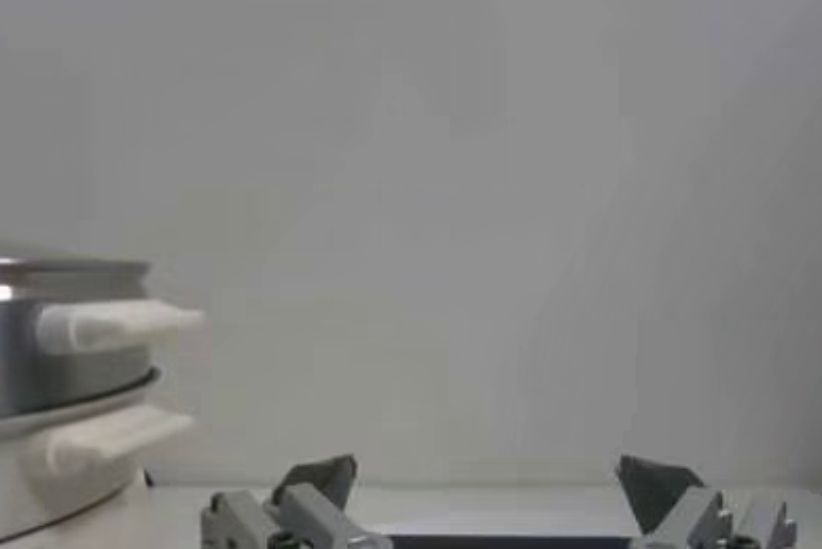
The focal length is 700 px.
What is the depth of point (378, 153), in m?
0.661
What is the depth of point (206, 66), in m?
0.668
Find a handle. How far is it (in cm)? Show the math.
Position in the image: (79, 329)
Edge pixels: (36, 330), (199, 322)
Apparent size = √((199 − 36)² + (330 − 322)²) = 163 px
Actual size ≈ 8.5 cm
Distance from the camera = focal length × actual size / apparent size = 700 × 8.5 / 163 = 36.5 cm
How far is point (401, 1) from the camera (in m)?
0.648
